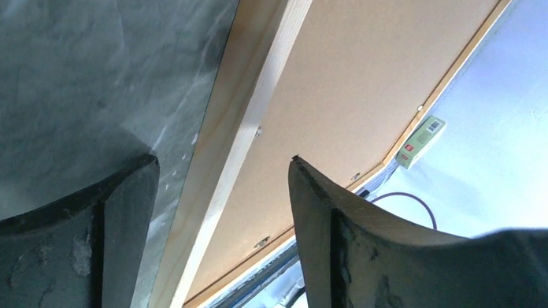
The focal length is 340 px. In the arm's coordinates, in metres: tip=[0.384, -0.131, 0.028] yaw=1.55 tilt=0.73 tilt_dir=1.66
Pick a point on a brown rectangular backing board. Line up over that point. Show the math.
Brown rectangular backing board: pixel (402, 5)
Spot straight below the gripper: (192, 134)
Offset right in the image ≈ 0.175 m
Offset up in the image ≈ 0.008 m
Image right, in the arm's axes = (cos(yaw), sin(yaw)) = (cos(1.55), sin(1.55)) = (0.021, 1.000)
Image up, in the arm's axes = (-sin(yaw), cos(yaw)) = (-1.000, 0.021)
Move = offset right × image right + offset up × image up = 0.175 × (0.021, 1.000) + 0.008 × (-1.000, 0.021) = (-0.004, 0.175) m
New position = tip + move = (0.384, -0.131) + (-0.004, 0.175) = (0.380, 0.044) m
Distance to move = √((-0.004)² + 0.175²) = 0.175 m
Lined up already (within 0.02 m)? 0.175 ≥ 0.02, so no
